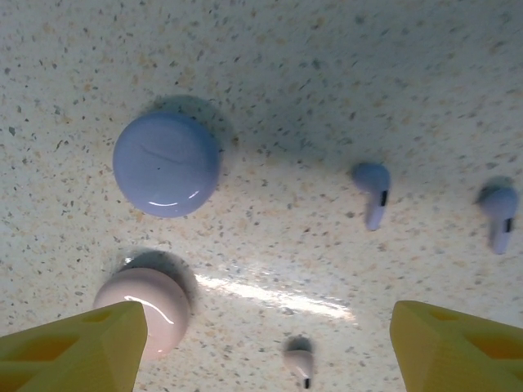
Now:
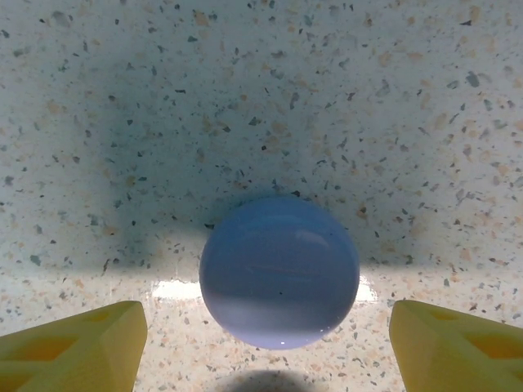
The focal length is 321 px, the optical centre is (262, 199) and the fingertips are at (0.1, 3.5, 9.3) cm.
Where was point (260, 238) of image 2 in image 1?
[152, 131]
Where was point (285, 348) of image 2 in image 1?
[162, 215]
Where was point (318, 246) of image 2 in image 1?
[187, 143]
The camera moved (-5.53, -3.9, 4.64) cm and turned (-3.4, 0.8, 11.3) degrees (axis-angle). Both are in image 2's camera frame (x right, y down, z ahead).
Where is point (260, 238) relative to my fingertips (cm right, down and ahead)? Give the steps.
In image 1: (152, 131)
Lens distortion: small
Corrected for the turn = (152, 131) rotated by (3.4, -0.8, -11.3) degrees = (132, 134)
Disparity in x = 132 - 260 = -128 px
Pixels from centre = 132 - 262 = -130 px
Depth = (focal length × move right - pixels from centre × move ahead) / disparity = (321 × (-5.53) - (-130) × 4.64) / (-128) = (-1775.13 - (-603.2)) / (-128) = -1171.93 / (-128) = 9.2 cm
Right of the camera = (x - centre x) × depth / focal length = (260 - 262) × 9.2 / 321 = -0.1 cm
Down from the camera = (y - centre y) × depth / focal length = (238 - 199) × 9.2 / 321 = 1.1 cm
From the fingertips = (right, down, depth) - fingertips = (-0.1, 1.1, 9.2) - (0.1, 3.5, 9.3) = (-0.2, -2.4, -0.1) cm
Between the fingers? no
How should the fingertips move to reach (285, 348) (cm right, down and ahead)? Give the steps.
In image 1: (162, 215)
Lens distortion: small
Corrected for the turn = (162, 215) rotated by (3.4, -0.8, -11.3) degrees = (161, 216)
Disparity in y = 216 - 348 = -132 px
Pixels from centre = 216 - 199 = 17 px
Depth = (focal length × move down - pixels from centre × move ahead) / disparity = (321 × (-3.9) - 17 × 4.64) / (-132) = (-1251.9 - 78.88) / (-132) = -1330.78 / (-132) = 10.1 cm
Right of the camera = (x - centre x) × depth / focal length = (285 - 262) × 10.1 / 321 = 0.7 cm
Down from the camera = (y - centre y) × depth / focal length = (348 - 199) × 10.1 / 321 = 4.7 cm
From the fingertips = (right, down, depth) - fingertips = (0.7, 4.7, 10.1) - (0.1, 3.5, 9.3) = (0.6, 1.2, 0.8) cm
Between the fingers? maybe
